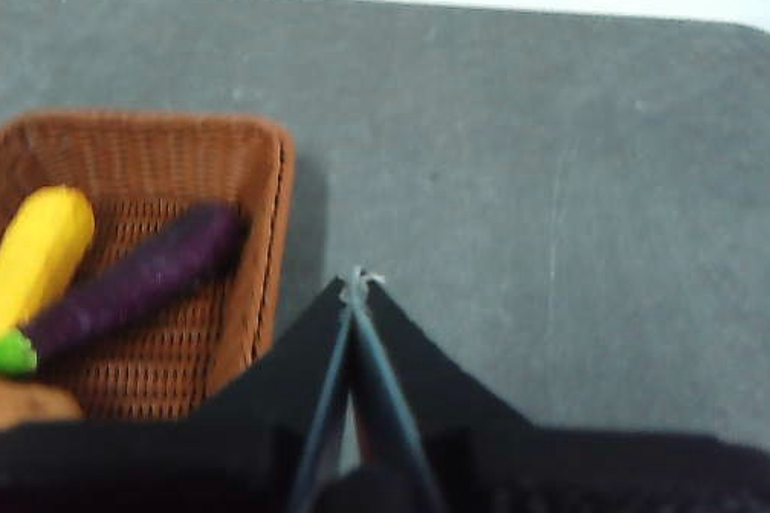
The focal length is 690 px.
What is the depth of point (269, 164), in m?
0.450
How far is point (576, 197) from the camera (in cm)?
53.0
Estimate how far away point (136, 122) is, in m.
0.459
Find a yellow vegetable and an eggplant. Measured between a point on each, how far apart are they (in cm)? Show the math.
Yellow vegetable: pixel (48, 237), depth: about 39.4 cm
Eggplant: pixel (197, 246), depth: about 40.2 cm
Offset in the image plane: about 8.3 cm
Depth offset = 40.2 - 39.4 = 0.8 cm
Distance = sqrt(offset in the image plane^2 + depth offset^2) = sqrt(8.3^2 + 0.8^2) = 8.3 cm
